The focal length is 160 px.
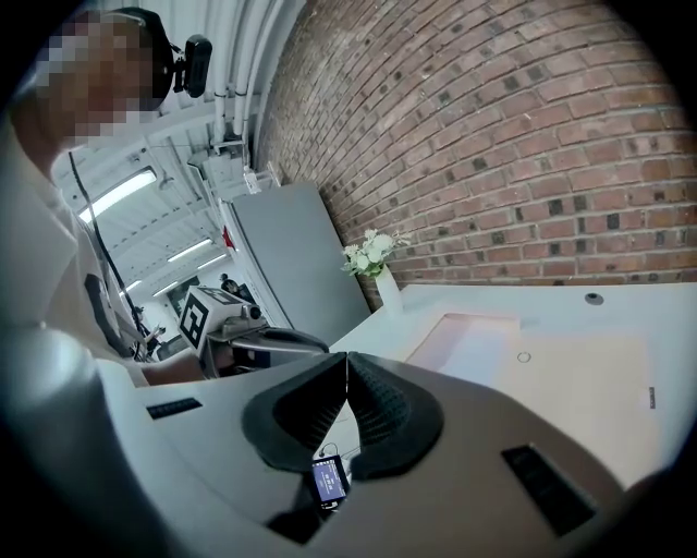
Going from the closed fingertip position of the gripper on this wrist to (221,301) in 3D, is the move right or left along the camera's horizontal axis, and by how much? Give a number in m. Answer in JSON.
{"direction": "left", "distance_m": 0.154}

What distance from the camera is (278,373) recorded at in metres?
0.070

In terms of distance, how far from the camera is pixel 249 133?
1540 millimetres

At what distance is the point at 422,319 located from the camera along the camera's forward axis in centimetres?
52.8

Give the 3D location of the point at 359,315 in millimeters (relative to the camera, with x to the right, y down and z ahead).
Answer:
(83, 293, 1104)

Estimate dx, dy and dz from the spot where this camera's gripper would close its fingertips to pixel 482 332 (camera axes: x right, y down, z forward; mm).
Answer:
(359, 103, 235)

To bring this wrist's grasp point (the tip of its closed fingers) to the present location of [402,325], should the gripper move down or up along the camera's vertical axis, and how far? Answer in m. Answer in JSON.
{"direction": "down", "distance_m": 0.133}

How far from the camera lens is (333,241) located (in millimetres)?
1031

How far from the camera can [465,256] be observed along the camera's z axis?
54.3 centimetres

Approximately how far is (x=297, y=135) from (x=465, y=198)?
118.5 centimetres

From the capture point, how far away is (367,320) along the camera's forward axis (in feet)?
2.237

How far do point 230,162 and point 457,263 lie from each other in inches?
108.57

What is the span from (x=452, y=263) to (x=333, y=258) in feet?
2.190

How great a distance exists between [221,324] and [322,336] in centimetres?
83.5

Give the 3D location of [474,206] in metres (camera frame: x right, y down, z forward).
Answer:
(0.418, -0.220, 0.441)

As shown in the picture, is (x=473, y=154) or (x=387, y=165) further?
(x=387, y=165)

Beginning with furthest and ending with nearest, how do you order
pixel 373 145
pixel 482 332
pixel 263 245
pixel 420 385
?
pixel 263 245, pixel 373 145, pixel 482 332, pixel 420 385

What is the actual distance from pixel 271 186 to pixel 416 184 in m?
1.480

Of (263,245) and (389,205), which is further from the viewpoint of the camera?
(263,245)

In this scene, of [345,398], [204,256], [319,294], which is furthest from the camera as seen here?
[204,256]

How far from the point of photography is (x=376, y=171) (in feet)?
2.209

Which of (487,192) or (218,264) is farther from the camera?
(218,264)

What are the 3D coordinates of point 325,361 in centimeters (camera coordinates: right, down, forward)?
(-1.4, 5.3, 9.1)

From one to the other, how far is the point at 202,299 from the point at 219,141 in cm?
226.4

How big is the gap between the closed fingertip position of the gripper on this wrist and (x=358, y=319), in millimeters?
1030

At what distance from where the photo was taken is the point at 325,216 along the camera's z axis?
1.005 metres

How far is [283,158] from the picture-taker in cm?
127.6
